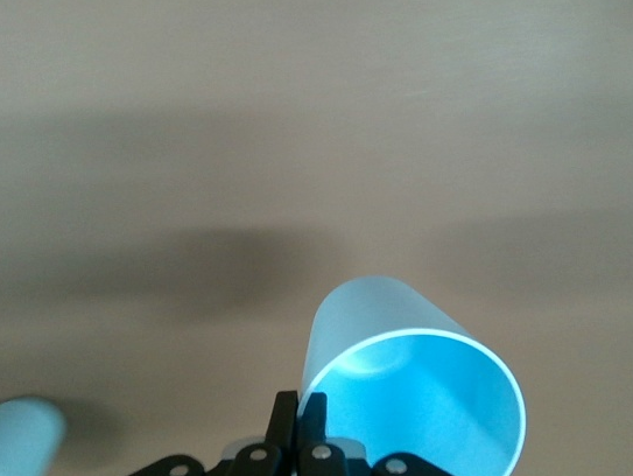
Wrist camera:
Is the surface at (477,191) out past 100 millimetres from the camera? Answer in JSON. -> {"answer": true}
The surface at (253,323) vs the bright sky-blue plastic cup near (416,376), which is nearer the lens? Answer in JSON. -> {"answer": "bright sky-blue plastic cup near (416,376)"}
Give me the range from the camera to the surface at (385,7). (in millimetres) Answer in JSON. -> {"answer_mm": 301}
